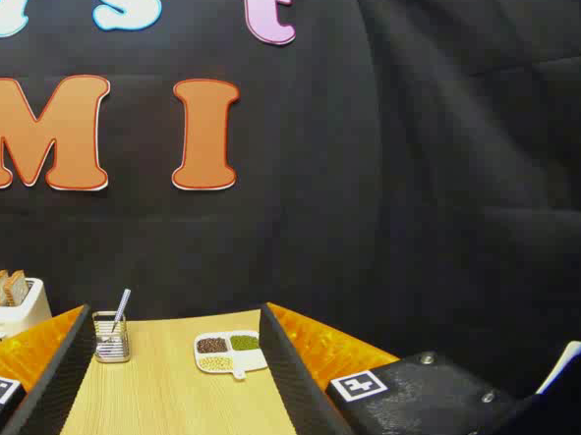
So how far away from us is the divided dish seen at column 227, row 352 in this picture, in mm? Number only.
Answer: 615
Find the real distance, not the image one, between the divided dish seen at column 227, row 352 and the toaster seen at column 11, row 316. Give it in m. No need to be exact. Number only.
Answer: 0.43
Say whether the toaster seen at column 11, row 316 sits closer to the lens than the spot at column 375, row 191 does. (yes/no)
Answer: Yes.
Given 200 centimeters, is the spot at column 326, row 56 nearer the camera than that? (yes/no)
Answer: Yes.
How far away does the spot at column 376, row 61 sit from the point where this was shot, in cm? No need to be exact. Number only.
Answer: 95
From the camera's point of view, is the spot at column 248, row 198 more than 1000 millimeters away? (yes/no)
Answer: No.
